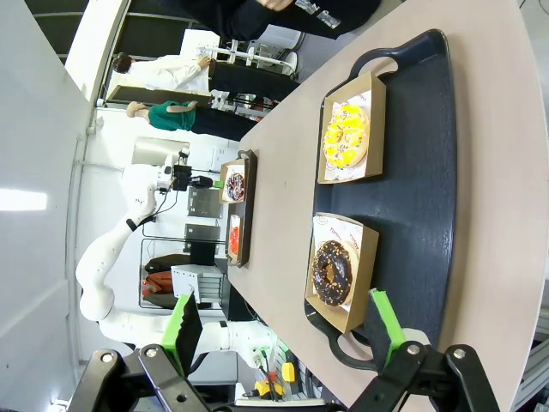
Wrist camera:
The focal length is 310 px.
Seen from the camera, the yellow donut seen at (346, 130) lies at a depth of 42cm.
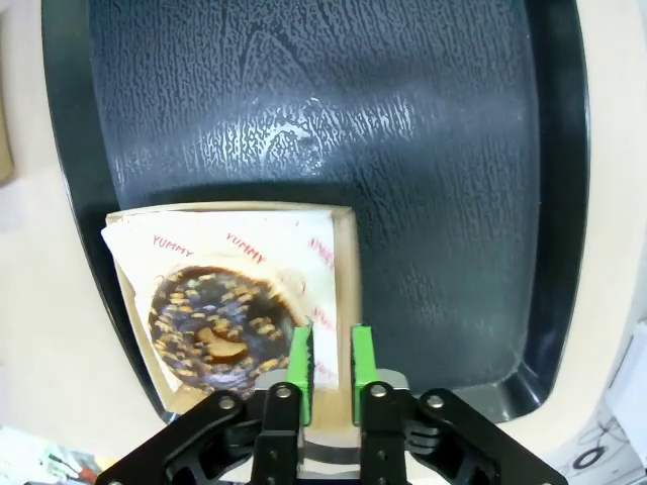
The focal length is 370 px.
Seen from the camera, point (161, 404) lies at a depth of 23cm.
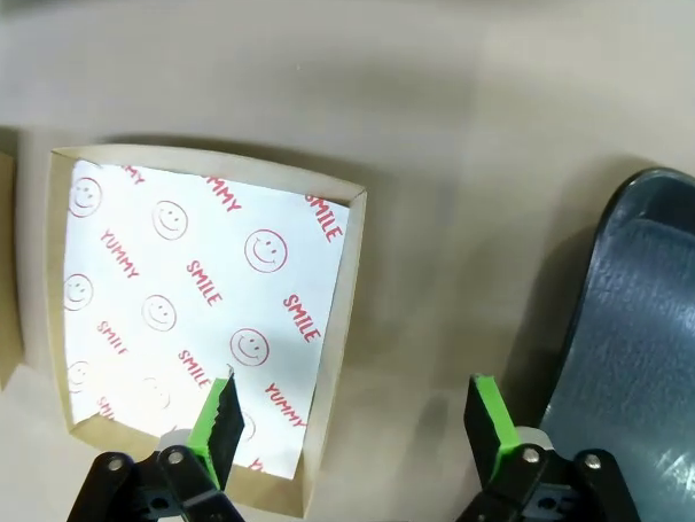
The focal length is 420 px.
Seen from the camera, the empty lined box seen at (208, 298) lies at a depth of 17cm.
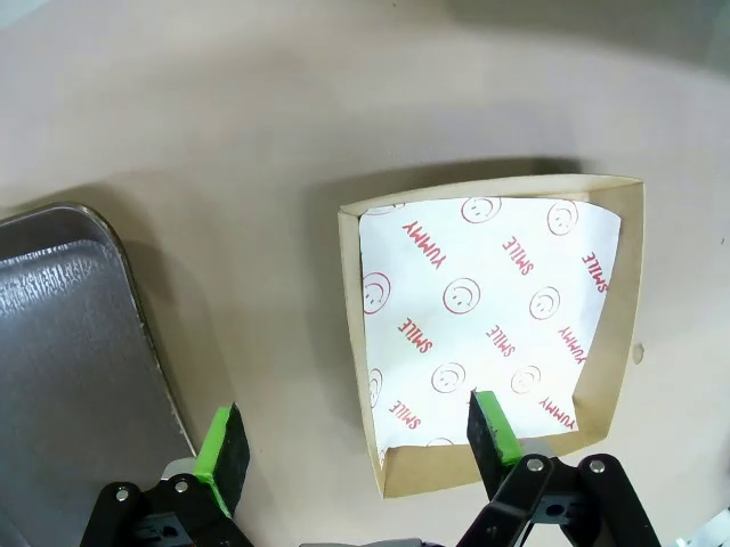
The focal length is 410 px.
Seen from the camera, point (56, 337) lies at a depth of 17cm.
